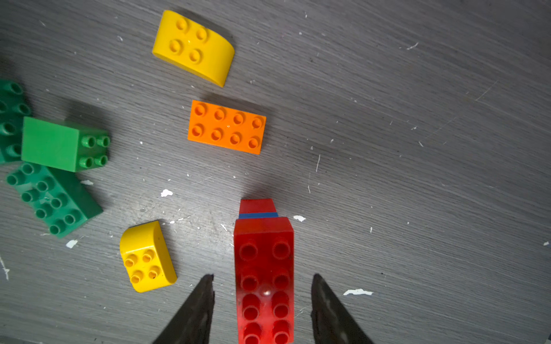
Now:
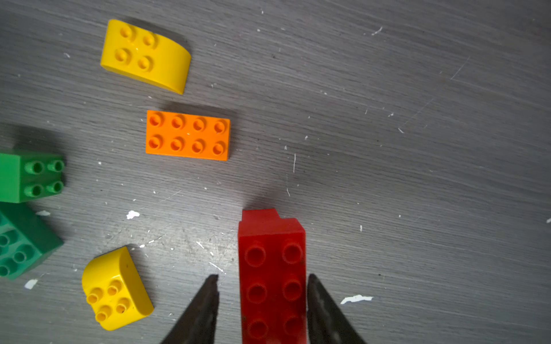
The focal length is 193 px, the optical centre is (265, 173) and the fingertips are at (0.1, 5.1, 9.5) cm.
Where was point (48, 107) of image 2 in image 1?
[99, 85]
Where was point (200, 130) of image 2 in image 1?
[239, 124]
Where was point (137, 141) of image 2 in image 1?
[176, 126]
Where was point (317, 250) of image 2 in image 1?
[328, 244]
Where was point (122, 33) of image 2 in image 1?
[177, 25]
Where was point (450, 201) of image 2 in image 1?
[457, 214]
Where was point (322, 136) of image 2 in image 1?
[346, 141]
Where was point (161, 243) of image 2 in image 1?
[189, 221]
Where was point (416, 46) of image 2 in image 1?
[448, 65]
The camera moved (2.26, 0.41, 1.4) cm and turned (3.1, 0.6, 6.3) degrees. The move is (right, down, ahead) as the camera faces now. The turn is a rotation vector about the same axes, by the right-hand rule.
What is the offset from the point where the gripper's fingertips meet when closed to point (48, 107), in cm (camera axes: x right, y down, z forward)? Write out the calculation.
In image 1: (99, 85)
Lens distortion: small
Without the rotation = (99, 85) rotated by (-3.1, -0.6, -6.3) degrees = (91, 115)
Disparity in x = 91 − 48 = 43 px
Pixels from centre = 91 − 265 = -174 px
Depth = (focal length × move right − pixels from centre × move ahead) / disparity = (193 × 2.26 − (-174) × 1.4) / 43 = (436.18 − (-243.6)) / 43 = 679.78 / 43 = 15.8 cm
Right of the camera ≈ -17.8 cm
Down from the camera ≈ -5.1 cm
From the fingertips = (right, down, depth) − fingertips = (-17.8, -5.1, 15.8) − (0.1, 5.1, 9.5) = (-17.9, -10.2, 6.3) cm
Between the fingers? no
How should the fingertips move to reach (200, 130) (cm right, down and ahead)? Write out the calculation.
In image 1: (239, 124)
Lens distortion: small
Without the rotation = (239, 124) rotated by (-3.1, -0.6, -6.3) degrees = (233, 138)
Disparity in x = 233 − 200 = 33 px
Pixels from centre = 233 − 265 = -32 px
Depth = (focal length × move right − pixels from centre × move ahead) / disparity = (193 × 2.26 − (-32) × 1.4) / 33 = (436.18 − (-44.8)) / 33 = 480.98 / 33 = 14.6 cm
Right of the camera ≈ -4.9 cm
Down from the camera ≈ -3.1 cm
From the fingertips = (right, down, depth) − fingertips = (-4.9, -3.1, 14.6) − (0.1, 5.1, 9.5) = (-5.0, -8.2, 5.1) cm
Between the fingers? no
